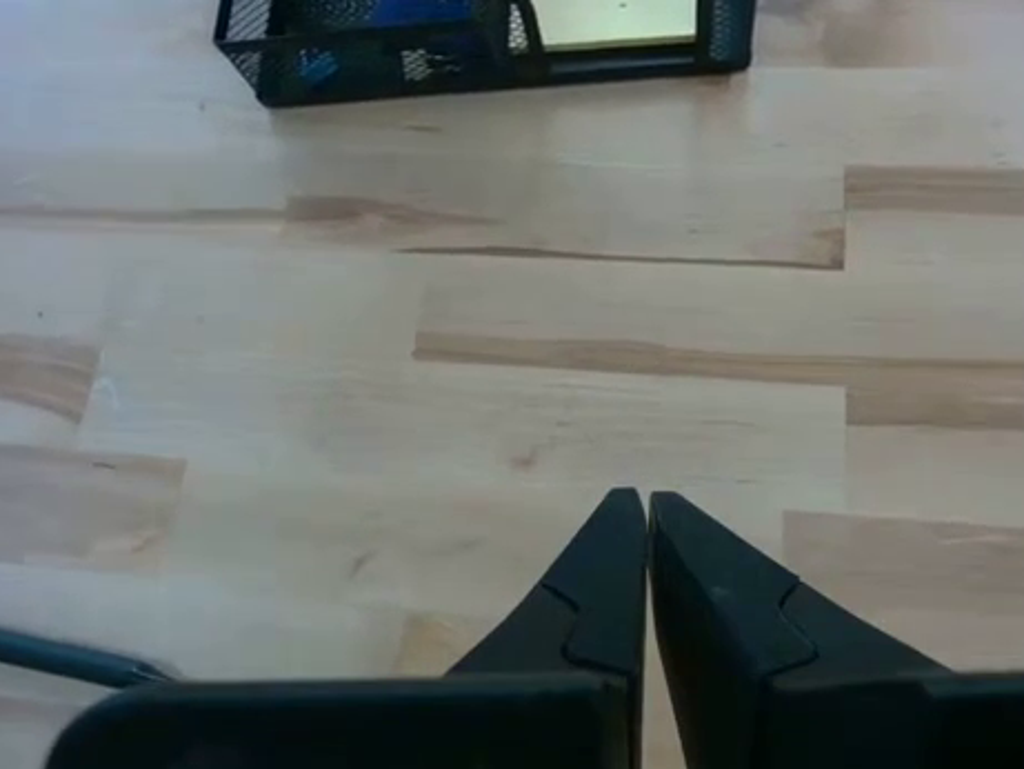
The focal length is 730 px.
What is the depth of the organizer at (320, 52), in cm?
29.3
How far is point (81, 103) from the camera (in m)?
0.32
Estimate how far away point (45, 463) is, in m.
0.28
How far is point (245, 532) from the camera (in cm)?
26.0
